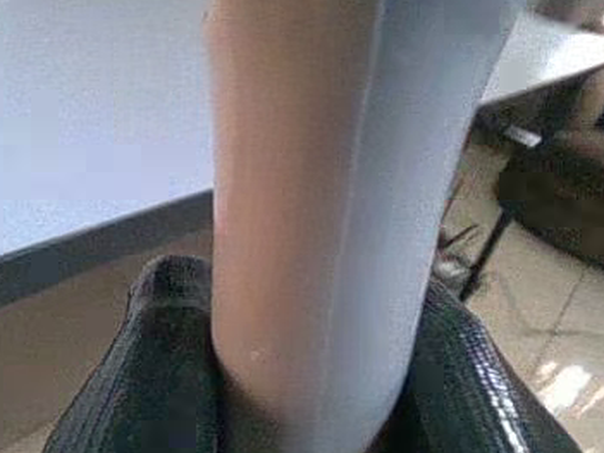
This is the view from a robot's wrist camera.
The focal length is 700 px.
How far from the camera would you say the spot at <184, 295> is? That's 7.2 cm.
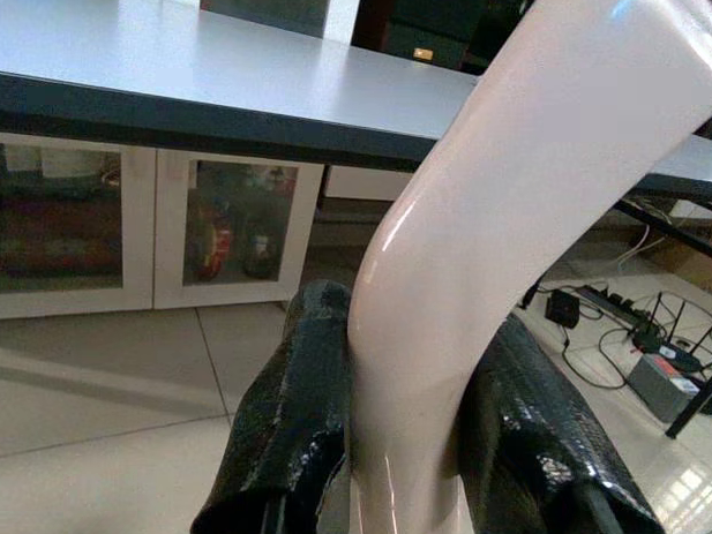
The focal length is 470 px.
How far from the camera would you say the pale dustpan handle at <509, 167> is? That's 5.8 cm.
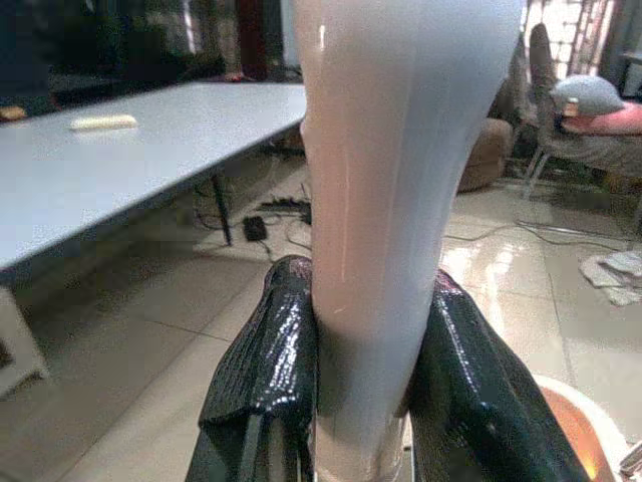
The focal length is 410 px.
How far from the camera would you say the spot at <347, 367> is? That's 6.9 cm.
